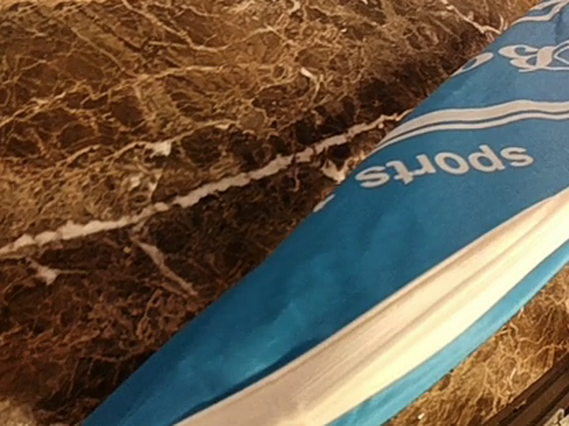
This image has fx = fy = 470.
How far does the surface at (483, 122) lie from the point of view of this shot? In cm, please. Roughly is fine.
17 cm.
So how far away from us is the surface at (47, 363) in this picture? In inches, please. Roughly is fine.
6 in.
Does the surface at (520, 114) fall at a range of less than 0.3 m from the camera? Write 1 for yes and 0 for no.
1
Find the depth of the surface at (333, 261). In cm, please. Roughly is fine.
14 cm.
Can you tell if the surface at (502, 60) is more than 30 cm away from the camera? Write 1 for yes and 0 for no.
0
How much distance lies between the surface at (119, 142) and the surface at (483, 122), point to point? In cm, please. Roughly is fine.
15 cm.
